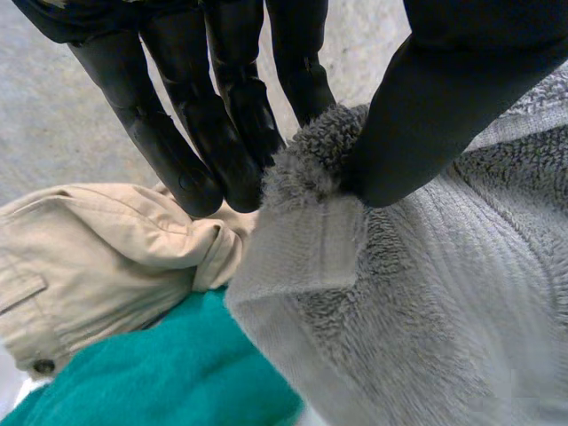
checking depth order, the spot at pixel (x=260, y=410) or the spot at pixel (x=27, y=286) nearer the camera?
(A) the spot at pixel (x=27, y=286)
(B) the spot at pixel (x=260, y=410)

B

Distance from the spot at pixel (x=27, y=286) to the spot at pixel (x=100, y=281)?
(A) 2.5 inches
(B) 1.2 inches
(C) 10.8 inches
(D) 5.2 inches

A

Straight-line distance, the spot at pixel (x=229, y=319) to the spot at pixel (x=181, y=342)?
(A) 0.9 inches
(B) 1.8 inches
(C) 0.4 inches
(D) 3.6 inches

B

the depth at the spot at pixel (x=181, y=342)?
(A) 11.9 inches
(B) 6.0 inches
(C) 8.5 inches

A

